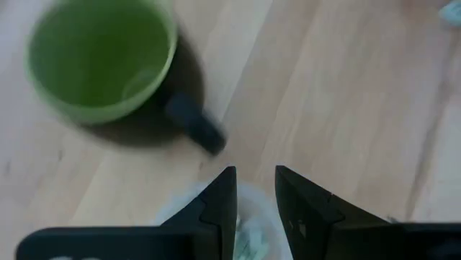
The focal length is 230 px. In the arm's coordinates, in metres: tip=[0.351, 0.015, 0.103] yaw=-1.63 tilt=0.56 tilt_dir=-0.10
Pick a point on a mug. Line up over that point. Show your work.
Mug: pixel (101, 48)
Going straight down, the gripper lands at: (241, 177)
Gap right in the picture ≈ -0.101 m
Gap up in the picture ≈ 0.088 m
Picture right, in the arm's axes = (cos(yaw), sin(yaw)) = (cos(-1.63), sin(-1.63)) = (-0.059, -0.998)
Picture up, in the arm's axes = (-sin(yaw), cos(yaw)) = (0.998, -0.059)
Move = gap right × picture right + gap up × picture up = -0.101 × (-0.059, -0.998) + 0.088 × (0.998, -0.059) = (0.094, 0.096) m
Goal = tip + move = (0.351, 0.015) + (0.094, 0.096) = (0.445, 0.111) m
Distance to move = √(0.094² + 0.096²) = 0.134 m
Lined up before the move (within 0.02 m)? 0.134 ≥ 0.02, so no
